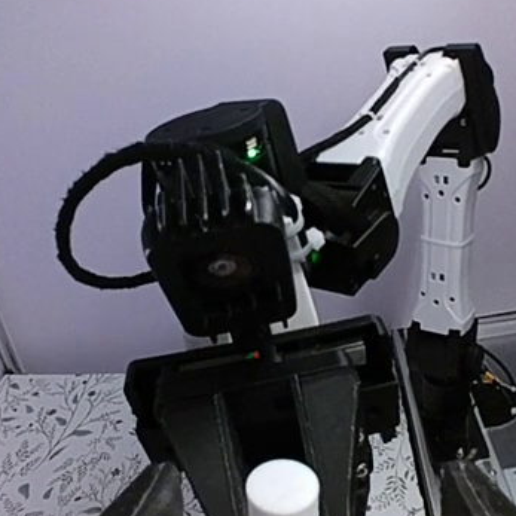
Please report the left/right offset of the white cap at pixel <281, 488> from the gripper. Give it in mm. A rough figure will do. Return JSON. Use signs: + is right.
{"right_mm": -6}
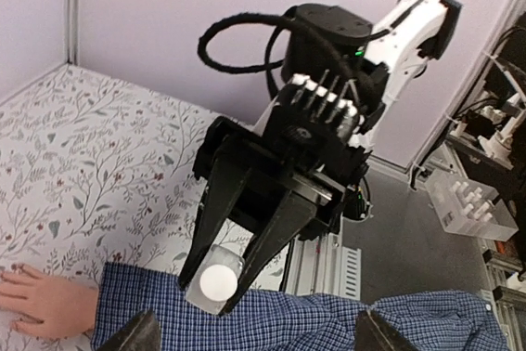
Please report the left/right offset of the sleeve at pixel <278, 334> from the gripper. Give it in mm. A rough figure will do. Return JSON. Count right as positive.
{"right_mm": 26}
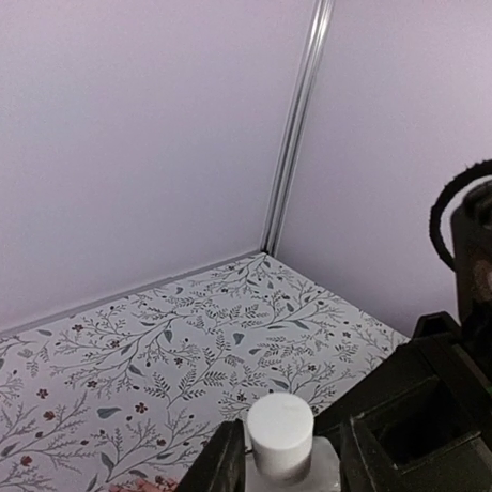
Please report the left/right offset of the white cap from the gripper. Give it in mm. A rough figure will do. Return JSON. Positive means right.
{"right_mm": -3}
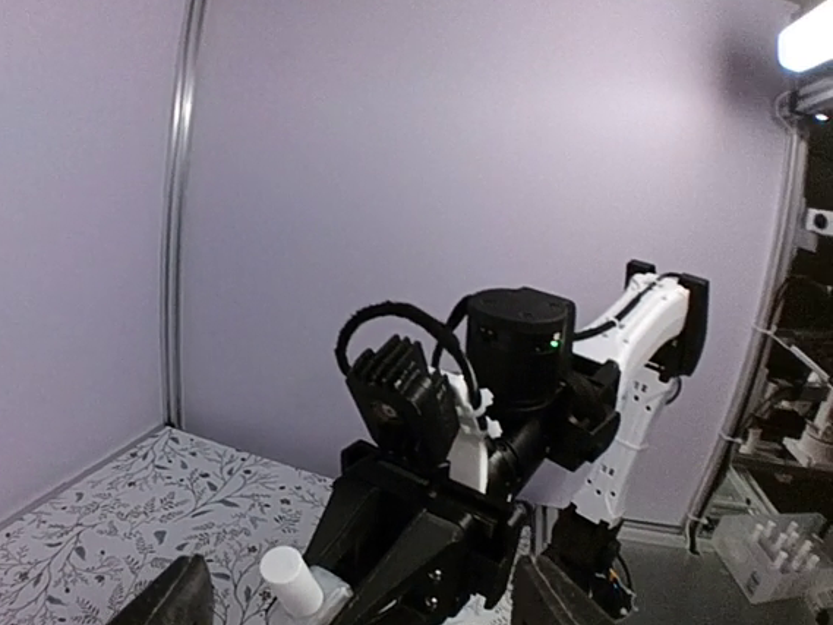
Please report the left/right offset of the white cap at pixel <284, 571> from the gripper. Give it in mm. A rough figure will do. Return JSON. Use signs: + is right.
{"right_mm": -26}
